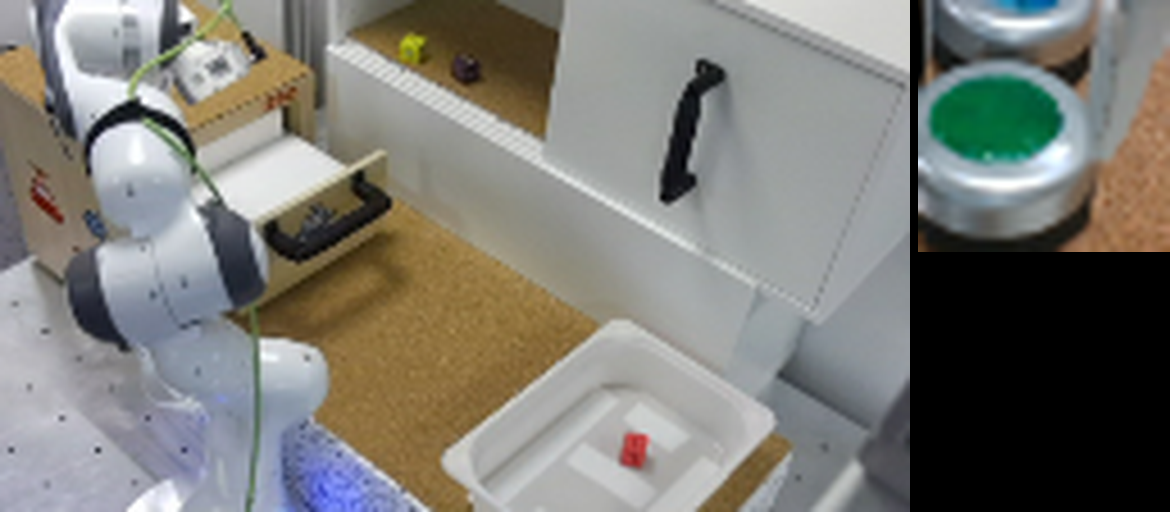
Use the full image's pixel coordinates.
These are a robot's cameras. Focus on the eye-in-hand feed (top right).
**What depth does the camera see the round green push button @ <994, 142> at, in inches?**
8.8 in

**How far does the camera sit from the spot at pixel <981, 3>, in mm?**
274 mm

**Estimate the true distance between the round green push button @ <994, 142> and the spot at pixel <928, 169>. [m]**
0.023 m

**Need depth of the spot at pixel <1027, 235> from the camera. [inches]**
8.8 in

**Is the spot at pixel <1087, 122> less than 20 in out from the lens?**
yes

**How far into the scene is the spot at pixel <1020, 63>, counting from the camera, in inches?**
10.8 in

